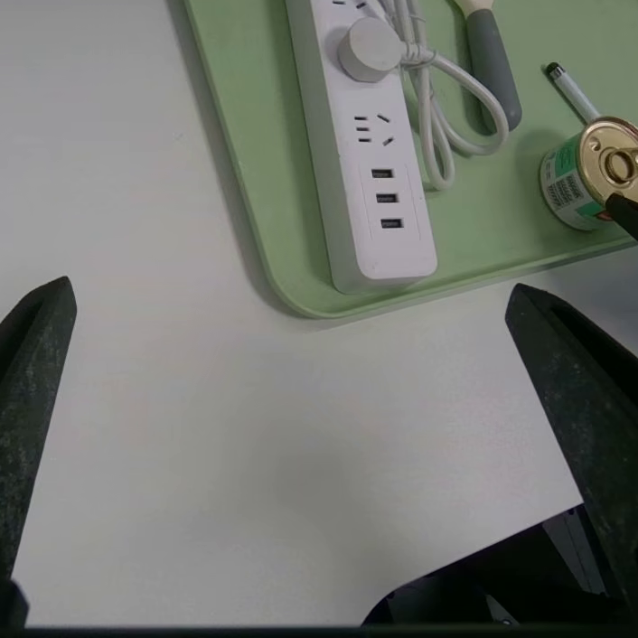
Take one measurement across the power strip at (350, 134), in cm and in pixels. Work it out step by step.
True size ≈ 5.5 cm
Edges: (310, 142), (409, 124)
Size in the image = √((409 − 310)² + (142 − 124)²) = 101 px
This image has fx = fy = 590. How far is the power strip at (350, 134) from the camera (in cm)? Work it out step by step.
Distance from the camera = focal length × true size / size in the image = 590 × 5.5 / 101 = 32.1 cm
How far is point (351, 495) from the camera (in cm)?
30.1
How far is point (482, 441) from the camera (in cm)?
33.0
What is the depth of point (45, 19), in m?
0.30
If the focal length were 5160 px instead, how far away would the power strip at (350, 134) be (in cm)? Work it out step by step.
Distance from the camera = focal length × true size / size in the image = 5160 × 5.5 / 101 = 281.0 cm
